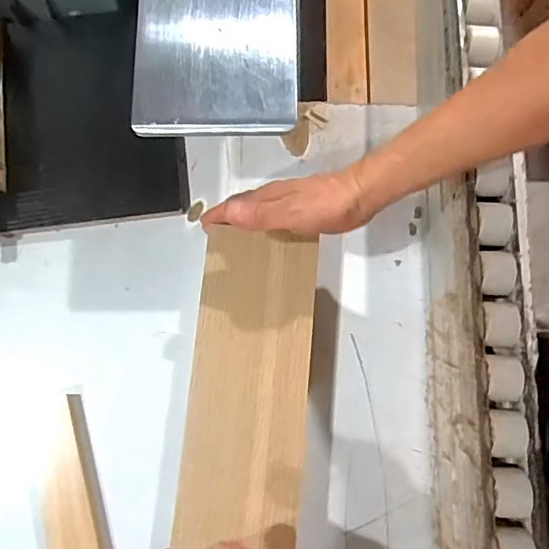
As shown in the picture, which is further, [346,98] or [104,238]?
[346,98]

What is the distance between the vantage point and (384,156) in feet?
1.38

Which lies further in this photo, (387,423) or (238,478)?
(387,423)

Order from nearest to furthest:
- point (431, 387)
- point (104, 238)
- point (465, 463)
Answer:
point (465, 463), point (431, 387), point (104, 238)

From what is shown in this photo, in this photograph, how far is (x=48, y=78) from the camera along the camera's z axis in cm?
61.2

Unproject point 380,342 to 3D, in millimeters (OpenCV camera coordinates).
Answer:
(106, 69, 540)

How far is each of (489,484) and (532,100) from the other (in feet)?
0.89

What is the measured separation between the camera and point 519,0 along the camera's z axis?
1.34 metres

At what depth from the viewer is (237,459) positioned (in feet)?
1.52

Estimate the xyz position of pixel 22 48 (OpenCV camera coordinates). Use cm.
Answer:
(-29.5, -26.3, 62.1)

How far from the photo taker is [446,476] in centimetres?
46.2

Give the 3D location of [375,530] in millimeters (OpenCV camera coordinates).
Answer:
(94, 240, 499)

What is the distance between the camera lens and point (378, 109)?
0.61 m

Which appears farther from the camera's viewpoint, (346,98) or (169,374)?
(346,98)

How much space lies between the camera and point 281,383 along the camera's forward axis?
0.48 metres

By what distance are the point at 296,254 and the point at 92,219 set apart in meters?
0.23

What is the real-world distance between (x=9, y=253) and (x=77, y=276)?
0.258ft

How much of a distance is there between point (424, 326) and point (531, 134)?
8.49 inches

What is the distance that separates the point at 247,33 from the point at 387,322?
30.1cm

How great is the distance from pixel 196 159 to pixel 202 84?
0.12 m

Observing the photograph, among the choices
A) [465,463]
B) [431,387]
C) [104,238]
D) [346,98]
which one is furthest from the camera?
[346,98]

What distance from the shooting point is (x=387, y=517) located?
0.50 m

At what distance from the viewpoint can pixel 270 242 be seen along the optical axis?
1.665 ft
